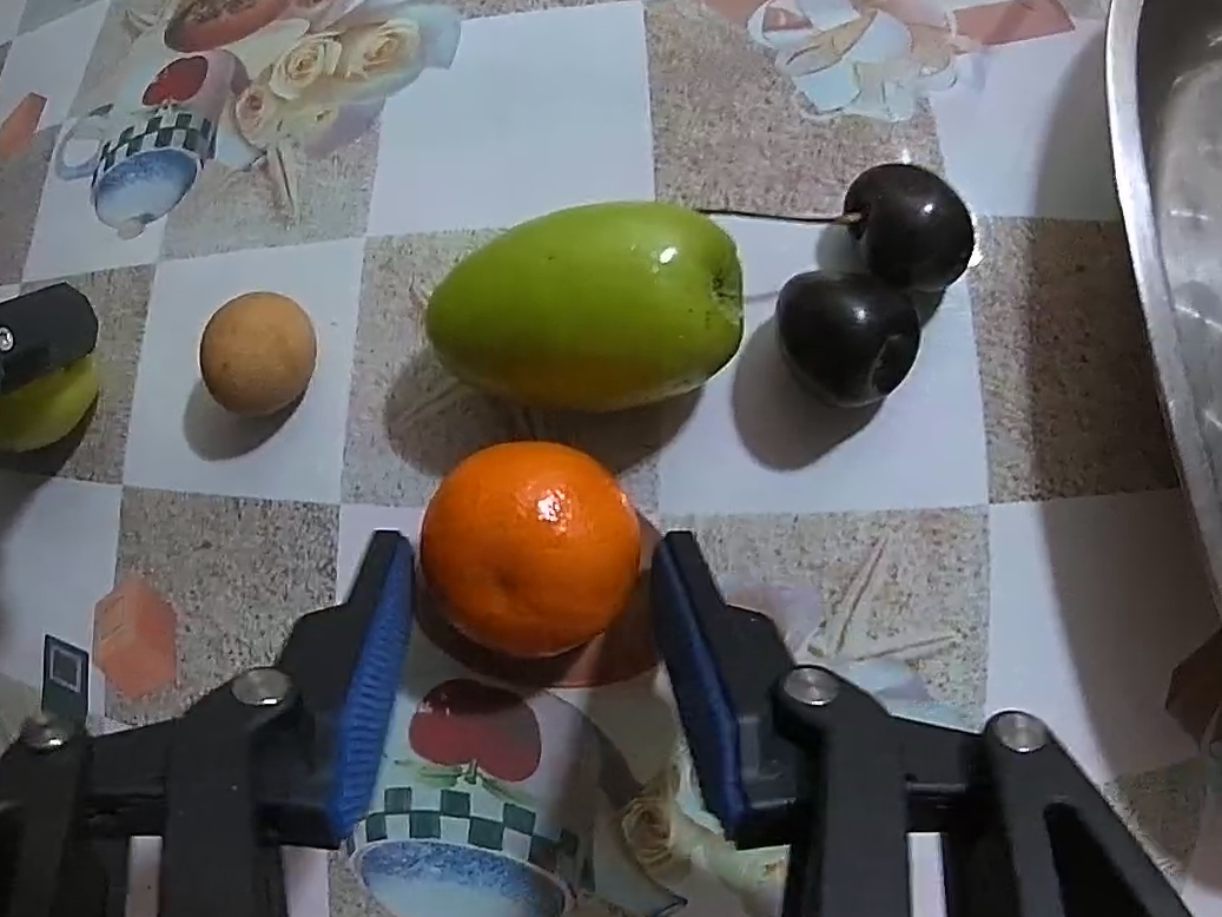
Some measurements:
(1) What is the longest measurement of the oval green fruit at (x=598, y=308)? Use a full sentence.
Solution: In the real world, the longest dimension of the oval green fruit at (x=598, y=308) is about 5.5 cm.
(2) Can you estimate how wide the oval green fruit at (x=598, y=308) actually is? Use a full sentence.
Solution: The physical width of the oval green fruit at (x=598, y=308) comes out to 3.4 cm.
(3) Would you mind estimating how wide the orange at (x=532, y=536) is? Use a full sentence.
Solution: Side to side, the width of the orange at (x=532, y=536) is about 3.6 cm.
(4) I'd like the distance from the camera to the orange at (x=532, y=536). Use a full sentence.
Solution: The estimated depth of the orange at (x=532, y=536) from the camera is 10.8 cm.
